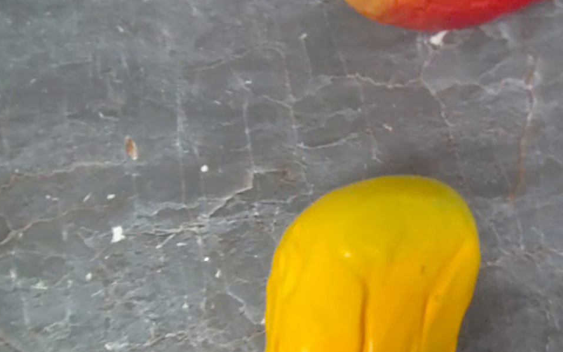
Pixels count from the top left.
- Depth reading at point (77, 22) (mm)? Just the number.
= 150
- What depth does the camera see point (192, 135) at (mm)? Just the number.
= 132
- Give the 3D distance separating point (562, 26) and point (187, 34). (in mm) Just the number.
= 116
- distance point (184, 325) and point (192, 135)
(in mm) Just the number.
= 54
